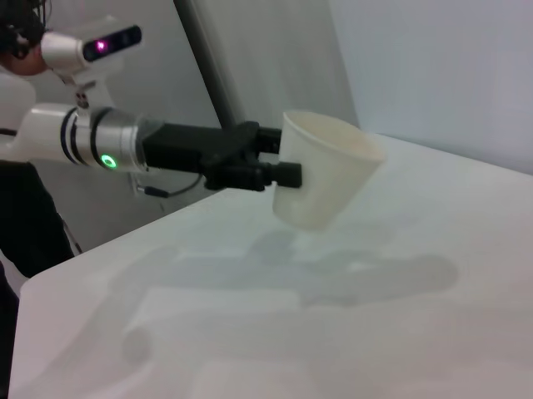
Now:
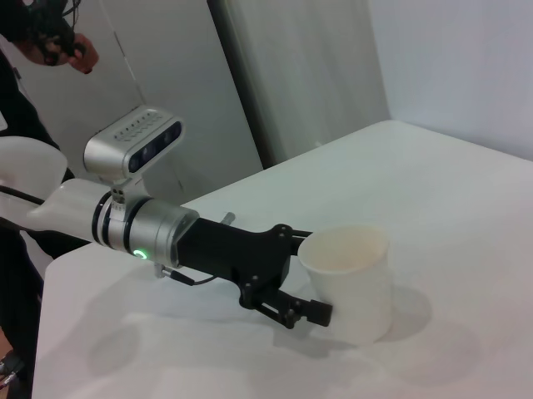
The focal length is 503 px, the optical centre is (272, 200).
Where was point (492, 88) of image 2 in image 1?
[453, 96]
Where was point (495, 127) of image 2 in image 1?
[459, 134]
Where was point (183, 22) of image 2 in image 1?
[159, 43]
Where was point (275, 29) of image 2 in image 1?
[249, 47]
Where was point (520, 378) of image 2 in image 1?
[483, 371]
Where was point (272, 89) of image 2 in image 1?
[249, 106]
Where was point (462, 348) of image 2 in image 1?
[428, 345]
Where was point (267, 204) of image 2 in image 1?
[242, 216]
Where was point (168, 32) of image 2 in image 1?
[144, 52]
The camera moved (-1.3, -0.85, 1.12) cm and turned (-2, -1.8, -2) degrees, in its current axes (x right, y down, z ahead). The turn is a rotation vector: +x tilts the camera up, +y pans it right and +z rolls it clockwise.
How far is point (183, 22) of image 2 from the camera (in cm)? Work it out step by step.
Match in image 1: (159, 43)
Lens distortion: small
Without the rotation = (159, 43) rotated by (2, 1.8, 2) degrees = (180, 21)
Disparity in x = 180 - 183 = -3 px, too small to triangulate
Depth by eye: about 205.0 cm
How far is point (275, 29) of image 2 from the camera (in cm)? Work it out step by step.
Match in image 1: (249, 47)
Lens distortion: small
Without the rotation = (249, 47) rotated by (2, 1.8, 2) degrees = (270, 27)
Disparity in x = 270 - 275 = -5 px, too small to triangulate
Depth by eye: about 169.2 cm
